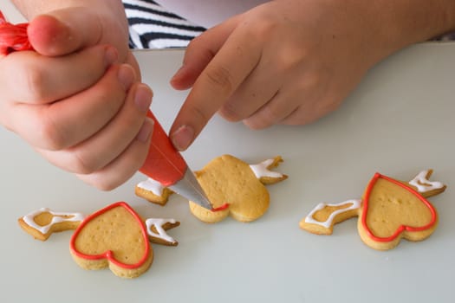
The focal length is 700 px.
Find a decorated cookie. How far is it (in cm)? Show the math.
Position in the image: (106, 236)
Edges: (19, 222), (175, 245)
Size in the image = √((175 - 19)² + (245 - 222)²) = 158 px
Real size ≈ 10.1 cm
Depth = focal length × real size / size in the image = 700 × 10.1 / 158 = 44.7 cm
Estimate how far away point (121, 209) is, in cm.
46.1
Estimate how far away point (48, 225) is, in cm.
45.3
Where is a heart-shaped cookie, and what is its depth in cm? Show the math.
Position in the image: (384, 211)
Edges: (301, 225), (445, 189)
Size in the image = √((445 - 301)² + (225 - 189)²) = 148 px
Real size ≈ 9.7 cm
Depth = focal length × real size / size in the image = 700 × 9.7 / 148 = 45.9 cm
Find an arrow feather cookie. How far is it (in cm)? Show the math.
Position in the image: (225, 188)
Edges: (139, 195), (286, 177)
Size in the image = √((286 - 139)² + (195 - 177)²) = 148 px
Real size ≈ 10.0 cm
Depth = focal length × real size / size in the image = 700 × 10.0 / 148 = 47.3 cm
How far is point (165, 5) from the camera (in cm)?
56.7
